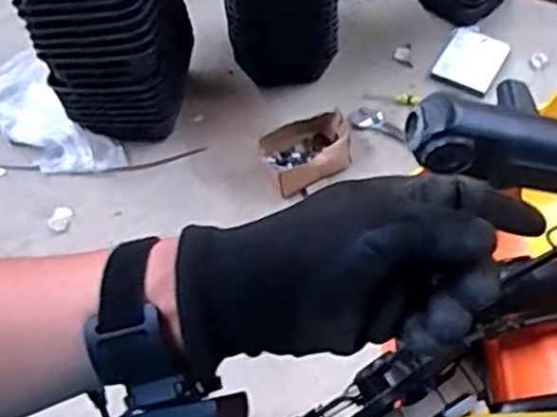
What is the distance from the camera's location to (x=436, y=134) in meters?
0.28

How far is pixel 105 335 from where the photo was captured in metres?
0.33

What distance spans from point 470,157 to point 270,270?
3.85 inches

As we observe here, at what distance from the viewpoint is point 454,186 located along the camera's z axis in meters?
0.36

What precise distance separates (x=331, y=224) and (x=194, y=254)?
6.2 cm

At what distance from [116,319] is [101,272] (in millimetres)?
26

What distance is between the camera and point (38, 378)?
35.6 centimetres

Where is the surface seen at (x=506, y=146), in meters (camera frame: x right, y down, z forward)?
(0.097, -0.026, 0.291)

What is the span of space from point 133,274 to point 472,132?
0.17 metres

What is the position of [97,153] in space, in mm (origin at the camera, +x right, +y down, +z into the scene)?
(-435, -139, 1802)

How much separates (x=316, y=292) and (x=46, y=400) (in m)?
0.15

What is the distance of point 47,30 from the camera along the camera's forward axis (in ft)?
5.00

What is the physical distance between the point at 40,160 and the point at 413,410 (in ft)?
4.89

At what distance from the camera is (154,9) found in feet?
4.99

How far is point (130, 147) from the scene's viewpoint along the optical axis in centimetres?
181.8

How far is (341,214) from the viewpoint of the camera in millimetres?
306

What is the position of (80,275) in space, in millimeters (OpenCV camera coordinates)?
(-89, 30, 343)

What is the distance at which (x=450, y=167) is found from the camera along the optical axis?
11.71 inches
